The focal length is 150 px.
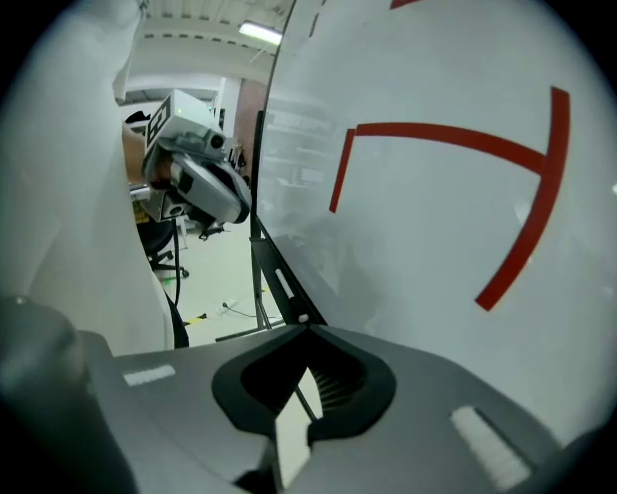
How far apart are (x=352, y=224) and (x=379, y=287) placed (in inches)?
2.28

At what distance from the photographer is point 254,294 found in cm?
69.7

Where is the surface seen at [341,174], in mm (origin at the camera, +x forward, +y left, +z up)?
(132, -31, 68)

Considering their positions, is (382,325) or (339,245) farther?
(339,245)

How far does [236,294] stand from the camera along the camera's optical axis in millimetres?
1104

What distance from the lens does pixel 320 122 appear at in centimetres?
14.5

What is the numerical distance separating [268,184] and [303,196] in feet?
0.568

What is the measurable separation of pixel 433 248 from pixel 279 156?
0.921ft

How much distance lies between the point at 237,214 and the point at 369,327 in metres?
0.162

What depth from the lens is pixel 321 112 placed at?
0.140m

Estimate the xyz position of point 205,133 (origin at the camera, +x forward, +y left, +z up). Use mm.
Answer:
(144, 131, 145)

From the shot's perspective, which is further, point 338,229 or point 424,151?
point 338,229

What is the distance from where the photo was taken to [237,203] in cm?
13.6

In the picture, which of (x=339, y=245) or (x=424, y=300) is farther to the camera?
(x=339, y=245)

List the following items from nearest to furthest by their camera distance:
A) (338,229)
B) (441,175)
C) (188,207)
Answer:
(441,175), (338,229), (188,207)

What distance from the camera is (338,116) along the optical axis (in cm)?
12.0

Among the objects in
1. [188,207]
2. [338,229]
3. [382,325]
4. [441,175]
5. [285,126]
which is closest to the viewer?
[441,175]

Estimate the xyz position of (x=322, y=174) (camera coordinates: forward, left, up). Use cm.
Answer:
(15.6, -1.5, 8.0)

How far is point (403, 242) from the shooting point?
0.090 m

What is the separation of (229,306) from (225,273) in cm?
35.5

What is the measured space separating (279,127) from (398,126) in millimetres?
253

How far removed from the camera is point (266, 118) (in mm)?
310

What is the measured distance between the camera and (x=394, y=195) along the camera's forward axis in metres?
0.091
